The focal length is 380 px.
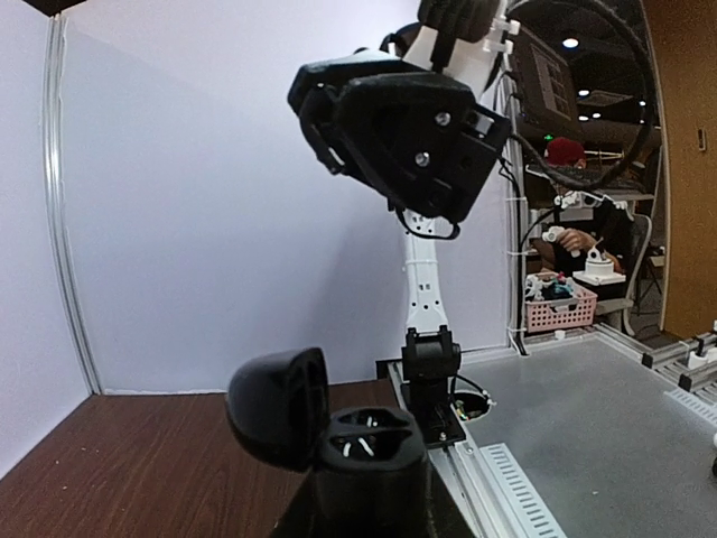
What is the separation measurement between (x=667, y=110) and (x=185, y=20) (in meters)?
3.047

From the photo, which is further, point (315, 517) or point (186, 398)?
point (186, 398)

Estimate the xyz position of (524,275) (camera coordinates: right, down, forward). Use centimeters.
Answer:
(33.7, -1.1, 77.0)

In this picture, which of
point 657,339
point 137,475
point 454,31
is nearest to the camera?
point 454,31

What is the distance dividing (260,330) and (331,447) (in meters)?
0.734

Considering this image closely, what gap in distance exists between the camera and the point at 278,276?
74.7 centimetres

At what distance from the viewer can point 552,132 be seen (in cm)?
62.3

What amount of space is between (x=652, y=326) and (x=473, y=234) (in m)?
2.738

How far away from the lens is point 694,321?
2.003m

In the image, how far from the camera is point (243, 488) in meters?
0.437

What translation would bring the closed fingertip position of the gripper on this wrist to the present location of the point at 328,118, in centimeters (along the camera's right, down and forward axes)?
(-1.6, -11.1, 3.4)

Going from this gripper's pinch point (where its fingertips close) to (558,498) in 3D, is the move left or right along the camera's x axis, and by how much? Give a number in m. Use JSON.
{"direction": "right", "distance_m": 0.224}

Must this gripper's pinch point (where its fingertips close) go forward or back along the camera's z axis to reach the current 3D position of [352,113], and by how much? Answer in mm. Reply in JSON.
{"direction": "forward", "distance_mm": 22}

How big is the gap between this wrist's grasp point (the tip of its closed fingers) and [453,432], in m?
0.478

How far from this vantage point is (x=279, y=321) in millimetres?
764

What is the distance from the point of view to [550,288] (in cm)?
94.9

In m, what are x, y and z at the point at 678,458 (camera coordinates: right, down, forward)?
(0.418, 0.241, 0.351)

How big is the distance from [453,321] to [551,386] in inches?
10.22

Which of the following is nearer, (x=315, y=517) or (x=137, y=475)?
(x=315, y=517)

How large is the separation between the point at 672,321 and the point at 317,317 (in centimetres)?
284.2

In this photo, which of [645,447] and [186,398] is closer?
[645,447]

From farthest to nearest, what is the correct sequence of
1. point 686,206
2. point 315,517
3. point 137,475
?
point 686,206 > point 137,475 > point 315,517

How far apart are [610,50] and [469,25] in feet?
14.262

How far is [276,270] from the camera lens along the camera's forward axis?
0.744 meters

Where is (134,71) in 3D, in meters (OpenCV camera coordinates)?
(-0.516, -0.460, 0.633)

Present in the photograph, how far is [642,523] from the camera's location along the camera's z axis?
27.9 centimetres

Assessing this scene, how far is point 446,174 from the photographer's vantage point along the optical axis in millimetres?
176
